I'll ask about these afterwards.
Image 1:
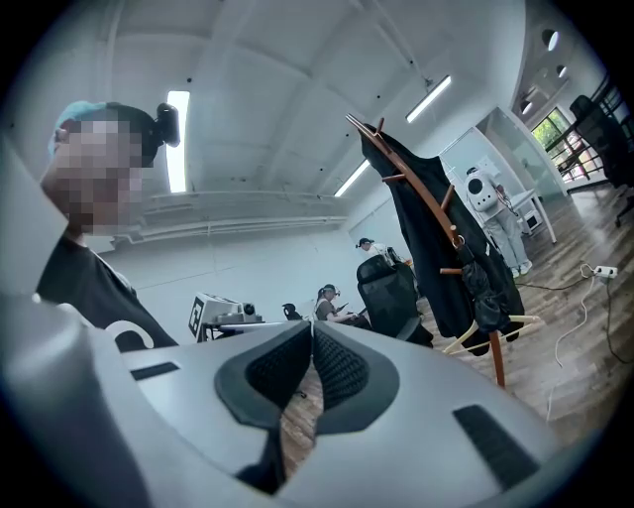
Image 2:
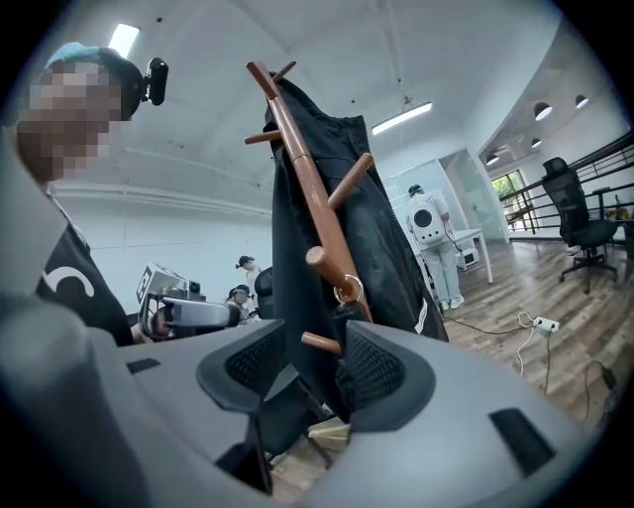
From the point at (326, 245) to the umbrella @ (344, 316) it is 0.091 m.
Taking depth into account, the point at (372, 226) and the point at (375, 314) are 0.120 m apart.
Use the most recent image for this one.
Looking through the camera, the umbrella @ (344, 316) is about 0.144 m away.
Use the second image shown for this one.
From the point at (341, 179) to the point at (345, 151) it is 0.083 m.
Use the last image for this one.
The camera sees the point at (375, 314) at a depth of 0.182 m.
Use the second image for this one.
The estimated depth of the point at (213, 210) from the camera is 2.541 m.
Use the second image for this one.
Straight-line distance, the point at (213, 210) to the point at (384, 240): 3.239 m.
